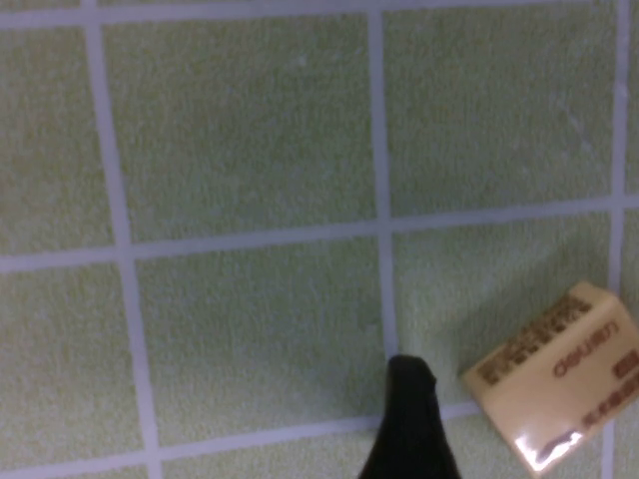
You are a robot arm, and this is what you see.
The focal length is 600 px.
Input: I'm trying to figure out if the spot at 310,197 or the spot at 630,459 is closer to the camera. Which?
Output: the spot at 310,197
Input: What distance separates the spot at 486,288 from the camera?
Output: approx. 4.9 in
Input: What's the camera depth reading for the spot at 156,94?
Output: approx. 4.4 in
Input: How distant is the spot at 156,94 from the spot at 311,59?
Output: approx. 1.2 in
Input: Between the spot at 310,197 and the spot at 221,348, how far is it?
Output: approx. 1.4 in
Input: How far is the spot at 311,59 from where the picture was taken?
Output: approx. 4.5 in
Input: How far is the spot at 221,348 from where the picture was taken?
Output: approx. 4.7 in
